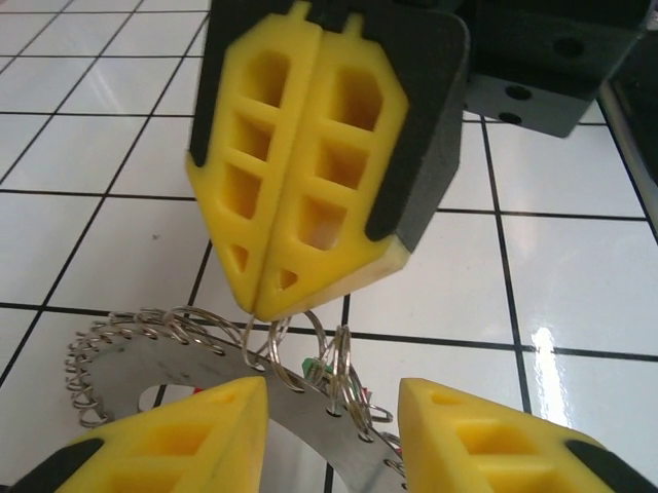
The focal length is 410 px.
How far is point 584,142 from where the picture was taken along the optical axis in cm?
32.0

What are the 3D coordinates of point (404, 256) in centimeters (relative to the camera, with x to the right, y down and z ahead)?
(1.7, 0.2, 9.0)

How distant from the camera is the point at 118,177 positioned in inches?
13.10

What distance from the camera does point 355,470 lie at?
123mm

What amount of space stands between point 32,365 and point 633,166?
17.04 inches

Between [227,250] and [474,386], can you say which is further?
[474,386]

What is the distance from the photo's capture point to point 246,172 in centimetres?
8.6

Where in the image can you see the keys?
(308, 367)

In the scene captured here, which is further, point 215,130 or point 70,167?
point 70,167

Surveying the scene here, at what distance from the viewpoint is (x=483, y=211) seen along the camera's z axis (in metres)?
0.287

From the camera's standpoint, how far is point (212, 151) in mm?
87

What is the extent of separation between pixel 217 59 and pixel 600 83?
8.6cm

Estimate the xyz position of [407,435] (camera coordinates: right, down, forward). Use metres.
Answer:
(0.017, 0.040, 0.086)

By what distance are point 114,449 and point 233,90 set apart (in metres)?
0.068

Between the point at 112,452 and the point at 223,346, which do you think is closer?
the point at 112,452

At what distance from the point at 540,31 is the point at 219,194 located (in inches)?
3.02

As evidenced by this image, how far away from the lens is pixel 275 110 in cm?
8.0

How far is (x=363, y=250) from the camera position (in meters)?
0.078
